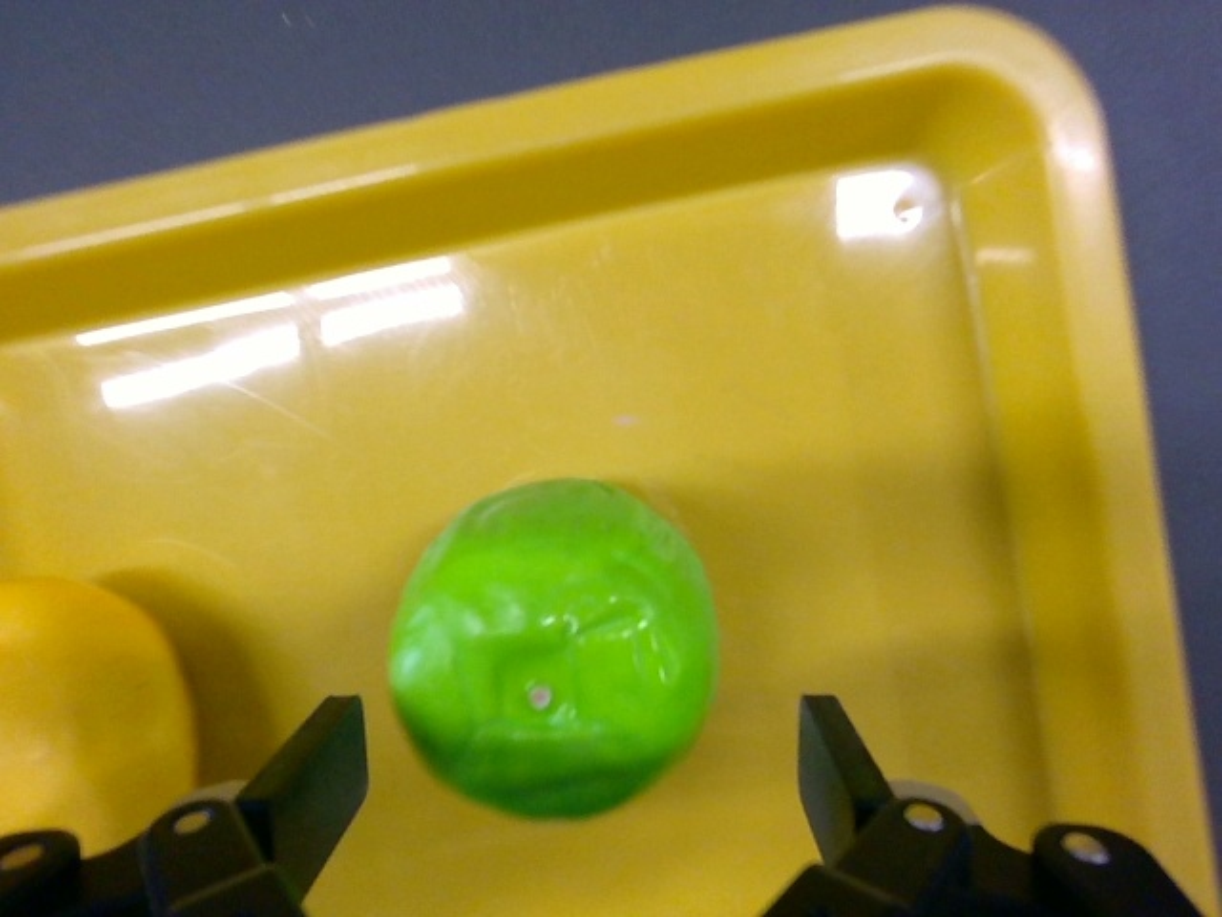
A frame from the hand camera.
How far into the scene is the potato, counting from the camera?
Answer: 16.1 centimeters
What's the camera depth reading for the apple?
Answer: 13.8 centimeters
What gripper opening do I need for the apple?
Answer: 6.6 centimeters
